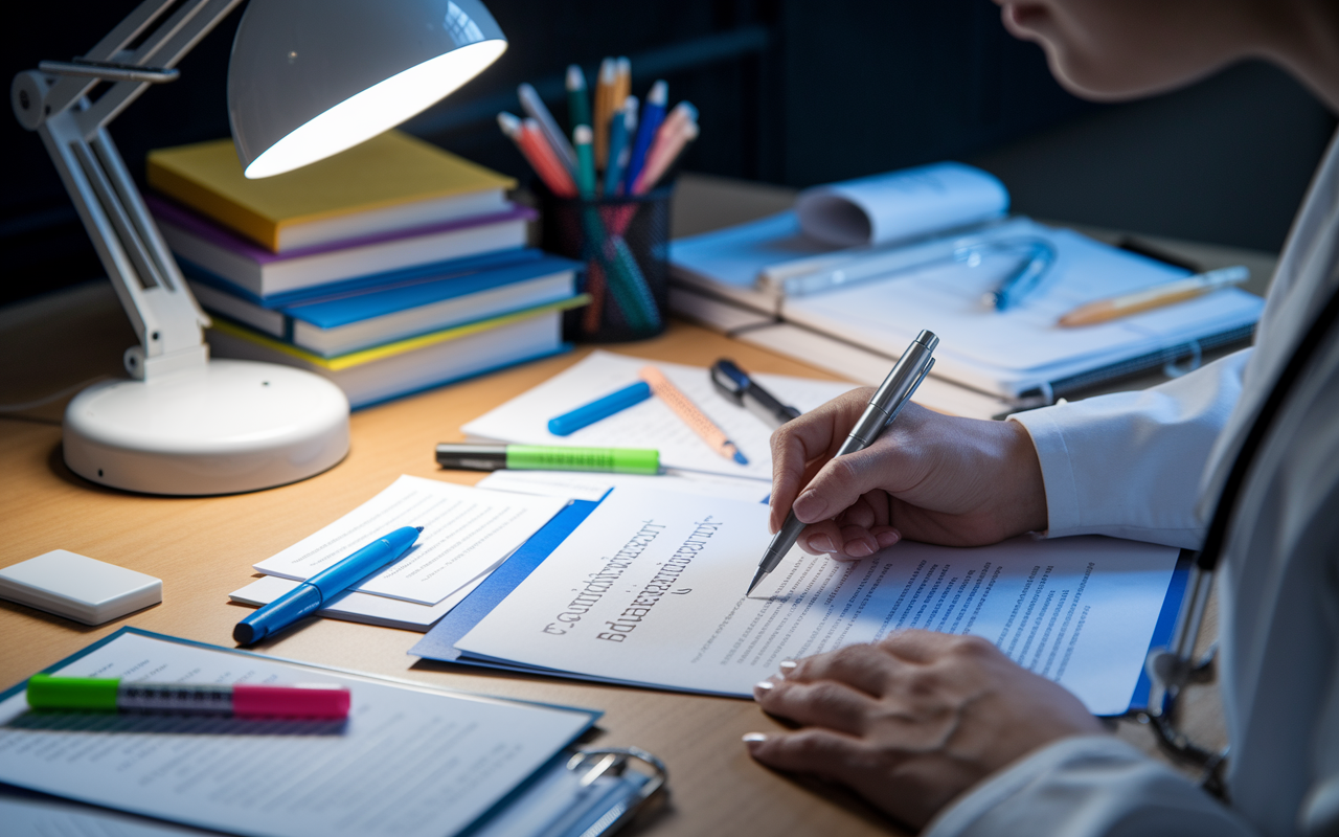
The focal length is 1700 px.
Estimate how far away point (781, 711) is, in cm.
61.7
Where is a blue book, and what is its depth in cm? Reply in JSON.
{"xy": [398, 304], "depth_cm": 87.0}
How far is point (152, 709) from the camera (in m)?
0.613
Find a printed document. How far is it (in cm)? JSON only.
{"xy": [816, 606], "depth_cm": 68.2}
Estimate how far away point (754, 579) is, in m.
0.687
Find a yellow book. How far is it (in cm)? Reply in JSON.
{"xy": [331, 190], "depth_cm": 90.7}
